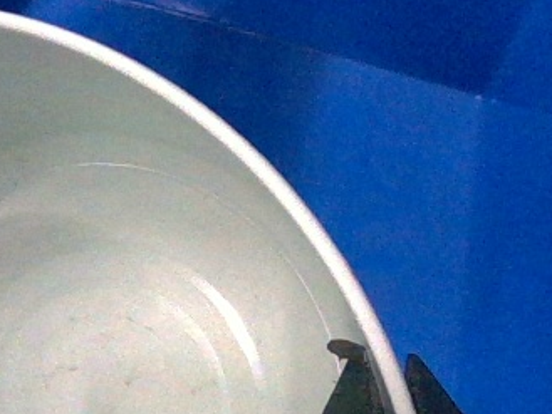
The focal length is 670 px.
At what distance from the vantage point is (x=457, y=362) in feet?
0.948

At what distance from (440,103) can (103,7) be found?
19.9 cm

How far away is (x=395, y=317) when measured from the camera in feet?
0.984

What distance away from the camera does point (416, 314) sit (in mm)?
302

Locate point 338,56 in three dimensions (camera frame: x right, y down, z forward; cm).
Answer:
(3.6, -8.8, 38.7)

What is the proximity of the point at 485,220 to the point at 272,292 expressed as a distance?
227 millimetres

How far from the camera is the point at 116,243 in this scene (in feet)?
0.399

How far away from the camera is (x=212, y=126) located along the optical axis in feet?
0.249

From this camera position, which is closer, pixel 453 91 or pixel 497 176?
pixel 497 176

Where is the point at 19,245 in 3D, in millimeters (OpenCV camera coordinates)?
(-47, 7, 125)

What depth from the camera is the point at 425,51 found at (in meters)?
0.373

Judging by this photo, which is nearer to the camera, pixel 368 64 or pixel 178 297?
pixel 178 297

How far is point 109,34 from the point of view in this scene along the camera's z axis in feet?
1.239

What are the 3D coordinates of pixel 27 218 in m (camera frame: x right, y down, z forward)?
(-0.045, 0.002, 0.123)

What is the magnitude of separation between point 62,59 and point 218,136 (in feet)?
0.071

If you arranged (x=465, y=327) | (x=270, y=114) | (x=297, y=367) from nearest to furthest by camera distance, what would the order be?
(x=297, y=367) → (x=465, y=327) → (x=270, y=114)

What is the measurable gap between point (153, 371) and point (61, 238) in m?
0.029

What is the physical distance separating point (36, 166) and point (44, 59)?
38 millimetres

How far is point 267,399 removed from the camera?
11.5 centimetres

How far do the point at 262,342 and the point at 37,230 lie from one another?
0.046 meters

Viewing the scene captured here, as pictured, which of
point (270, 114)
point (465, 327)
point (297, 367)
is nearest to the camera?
point (297, 367)

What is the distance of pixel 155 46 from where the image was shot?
1.231 ft

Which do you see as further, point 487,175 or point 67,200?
point 487,175
